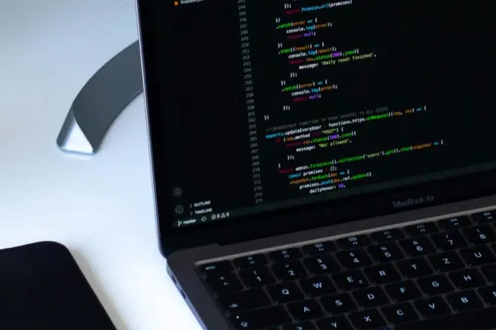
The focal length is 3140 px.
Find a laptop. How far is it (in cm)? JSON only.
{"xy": [432, 148], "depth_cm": 162.2}
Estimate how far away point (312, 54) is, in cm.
160.2
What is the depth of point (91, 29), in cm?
178.5
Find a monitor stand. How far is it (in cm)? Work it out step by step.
Position in the image: (102, 102)
Endpoints: (66, 152), (138, 44)
Span in the image = sqrt((138 - 66)^2 + (152 - 44)^2) = 130 px
Real span: about 7.0 cm
Depth = focal length * real span / span in the image = 3140 * 7.0 / 130 = 169.1 cm
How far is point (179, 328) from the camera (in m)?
1.553
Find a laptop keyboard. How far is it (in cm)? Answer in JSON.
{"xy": [458, 276], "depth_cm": 157.5}
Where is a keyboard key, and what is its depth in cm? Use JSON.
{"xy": [479, 320], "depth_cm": 154.6}
